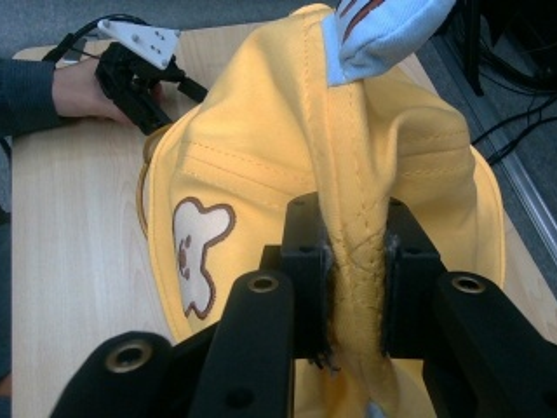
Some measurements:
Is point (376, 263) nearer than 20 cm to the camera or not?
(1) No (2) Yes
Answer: (2) Yes
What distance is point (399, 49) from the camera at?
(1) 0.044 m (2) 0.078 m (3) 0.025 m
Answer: (2) 0.078 m
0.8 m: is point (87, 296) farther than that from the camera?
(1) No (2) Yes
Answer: (1) No
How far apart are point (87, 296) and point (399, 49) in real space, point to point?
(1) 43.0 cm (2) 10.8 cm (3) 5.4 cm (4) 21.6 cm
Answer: (1) 43.0 cm
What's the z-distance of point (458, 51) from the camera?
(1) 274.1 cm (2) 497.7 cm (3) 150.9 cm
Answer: (3) 150.9 cm
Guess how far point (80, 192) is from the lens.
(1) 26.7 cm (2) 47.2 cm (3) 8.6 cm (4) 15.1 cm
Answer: (2) 47.2 cm
